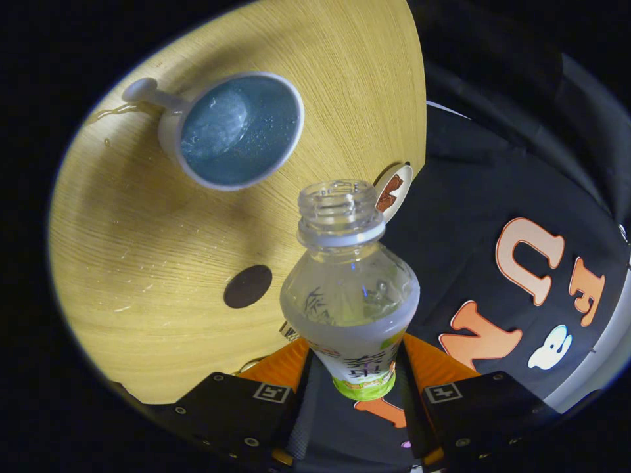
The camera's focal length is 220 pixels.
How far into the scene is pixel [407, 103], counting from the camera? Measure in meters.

around 0.378 meters

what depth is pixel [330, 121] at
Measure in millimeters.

around 291 millimeters

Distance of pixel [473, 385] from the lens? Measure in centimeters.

around 5.0 centimeters

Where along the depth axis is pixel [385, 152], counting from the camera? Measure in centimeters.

around 46.1 centimeters

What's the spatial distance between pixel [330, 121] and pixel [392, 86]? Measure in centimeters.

around 17.7 centimeters

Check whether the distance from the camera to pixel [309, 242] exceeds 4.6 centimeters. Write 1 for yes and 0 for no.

1

